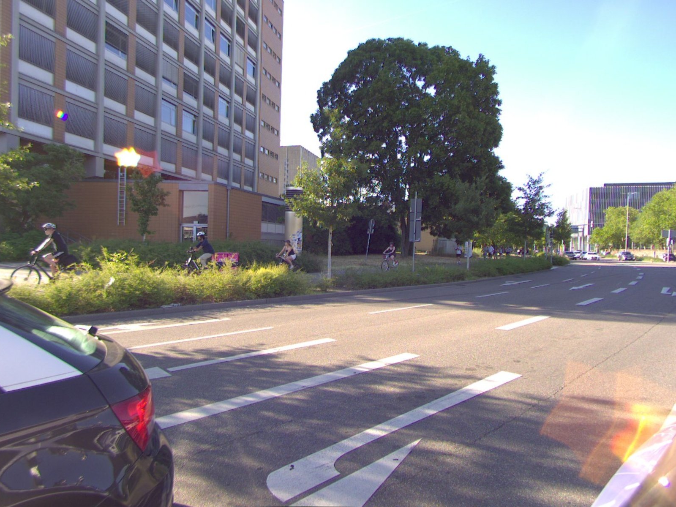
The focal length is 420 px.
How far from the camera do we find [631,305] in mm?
12220

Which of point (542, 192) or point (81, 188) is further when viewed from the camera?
point (542, 192)

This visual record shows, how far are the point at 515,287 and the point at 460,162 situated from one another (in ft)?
55.2

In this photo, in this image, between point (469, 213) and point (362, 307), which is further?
point (469, 213)

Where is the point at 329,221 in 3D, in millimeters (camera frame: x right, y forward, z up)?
(-326, 14648, 1081)

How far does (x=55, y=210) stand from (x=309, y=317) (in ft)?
69.8

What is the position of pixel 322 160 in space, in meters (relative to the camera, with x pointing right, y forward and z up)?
(-0.56, 14.49, 3.09)

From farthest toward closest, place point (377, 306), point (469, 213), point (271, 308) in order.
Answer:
1. point (469, 213)
2. point (377, 306)
3. point (271, 308)

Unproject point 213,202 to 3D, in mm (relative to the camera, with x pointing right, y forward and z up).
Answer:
(-7921, 26024, 3121)

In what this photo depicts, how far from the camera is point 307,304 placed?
11.2 metres

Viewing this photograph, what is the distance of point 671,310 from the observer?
37.3 feet

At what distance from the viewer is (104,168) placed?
35270mm

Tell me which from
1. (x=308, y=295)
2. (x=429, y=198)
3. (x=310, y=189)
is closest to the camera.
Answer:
(x=308, y=295)

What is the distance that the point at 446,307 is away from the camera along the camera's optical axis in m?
11.4

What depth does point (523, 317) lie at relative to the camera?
990 cm

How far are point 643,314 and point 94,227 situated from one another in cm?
2934

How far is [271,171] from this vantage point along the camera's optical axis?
62719 mm

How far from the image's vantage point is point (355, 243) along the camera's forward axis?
45020mm

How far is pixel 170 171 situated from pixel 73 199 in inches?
642

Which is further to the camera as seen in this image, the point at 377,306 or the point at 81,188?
the point at 81,188

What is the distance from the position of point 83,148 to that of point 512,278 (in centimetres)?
3026

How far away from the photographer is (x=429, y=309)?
10.9 metres

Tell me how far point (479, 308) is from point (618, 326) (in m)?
3.12
